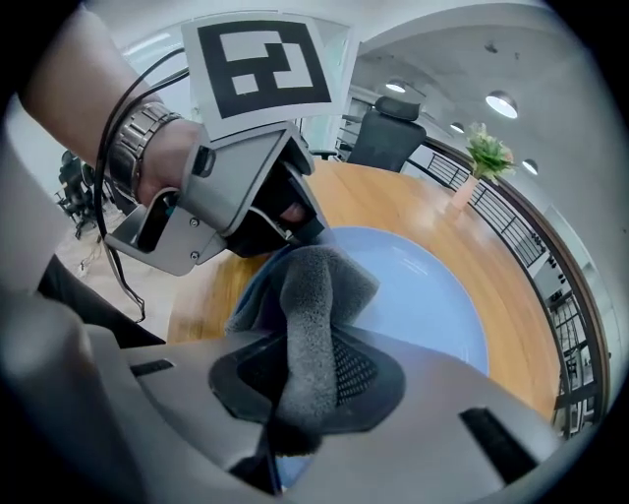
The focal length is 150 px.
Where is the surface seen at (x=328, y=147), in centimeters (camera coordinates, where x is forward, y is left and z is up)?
(216.7, -22.0, 169.9)

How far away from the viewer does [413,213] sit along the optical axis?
29.4cm

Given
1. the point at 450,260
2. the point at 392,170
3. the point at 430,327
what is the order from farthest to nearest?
the point at 392,170
the point at 450,260
the point at 430,327

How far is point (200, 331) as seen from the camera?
9.9 centimetres

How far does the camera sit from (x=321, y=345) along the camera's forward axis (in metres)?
0.071

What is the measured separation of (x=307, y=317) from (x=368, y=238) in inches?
5.03

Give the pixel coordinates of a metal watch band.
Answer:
(138, 148)

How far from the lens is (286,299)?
94mm

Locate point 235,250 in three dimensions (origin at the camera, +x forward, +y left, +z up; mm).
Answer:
(128, 75, -1)

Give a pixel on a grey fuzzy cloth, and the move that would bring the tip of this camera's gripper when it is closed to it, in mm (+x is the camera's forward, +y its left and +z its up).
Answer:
[316,289], offset (-14, -8, 27)

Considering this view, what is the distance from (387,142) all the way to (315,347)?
1.247 metres

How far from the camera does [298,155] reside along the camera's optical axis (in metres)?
0.062

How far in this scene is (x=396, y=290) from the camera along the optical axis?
156mm

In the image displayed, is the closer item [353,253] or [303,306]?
[303,306]

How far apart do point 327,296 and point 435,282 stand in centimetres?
16.8

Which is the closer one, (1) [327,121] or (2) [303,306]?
(2) [303,306]

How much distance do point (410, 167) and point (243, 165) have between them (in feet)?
16.508

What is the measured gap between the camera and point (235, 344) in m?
0.062

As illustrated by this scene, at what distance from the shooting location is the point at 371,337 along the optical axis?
7.3 centimetres
